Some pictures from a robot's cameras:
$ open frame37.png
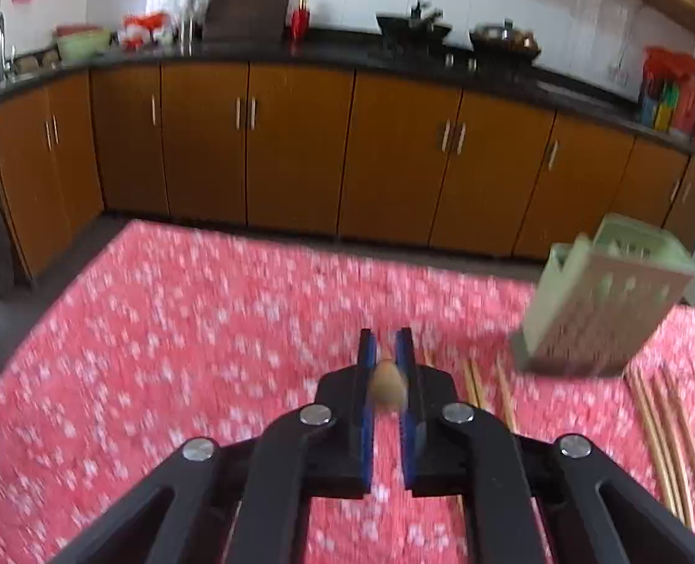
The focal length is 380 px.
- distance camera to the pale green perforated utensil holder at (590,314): 0.3 metres
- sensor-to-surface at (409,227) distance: 1.5 metres
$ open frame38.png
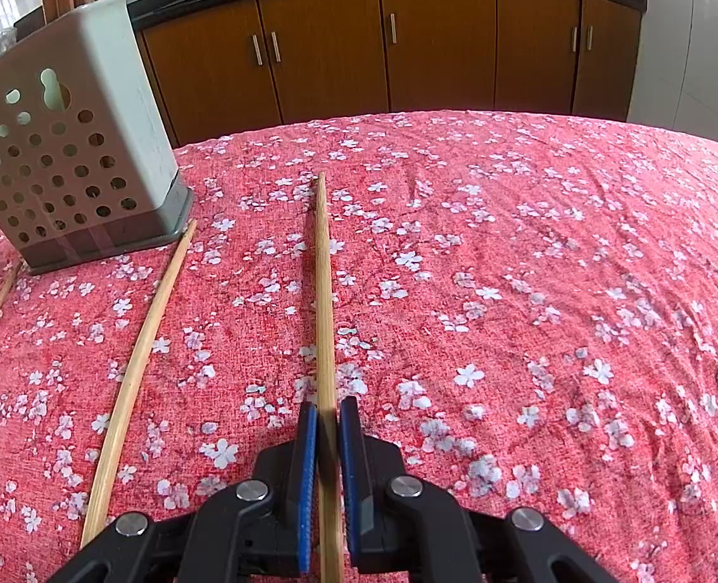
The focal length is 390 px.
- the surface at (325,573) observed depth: 0.1 metres
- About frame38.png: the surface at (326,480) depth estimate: 0.1 metres
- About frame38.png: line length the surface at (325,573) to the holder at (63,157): 0.2 metres
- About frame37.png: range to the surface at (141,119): 1.3 metres
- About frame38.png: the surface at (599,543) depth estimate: 0.1 metres
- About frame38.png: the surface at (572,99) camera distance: 1.3 metres
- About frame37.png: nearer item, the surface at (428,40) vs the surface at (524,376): the surface at (524,376)
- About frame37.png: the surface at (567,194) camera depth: 1.4 metres
